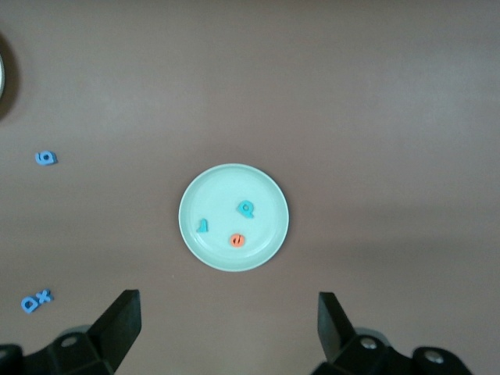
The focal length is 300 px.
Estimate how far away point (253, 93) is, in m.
0.535
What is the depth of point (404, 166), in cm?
54.6
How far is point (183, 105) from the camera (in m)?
0.542
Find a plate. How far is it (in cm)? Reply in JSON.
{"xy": [233, 208], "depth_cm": 56.2}
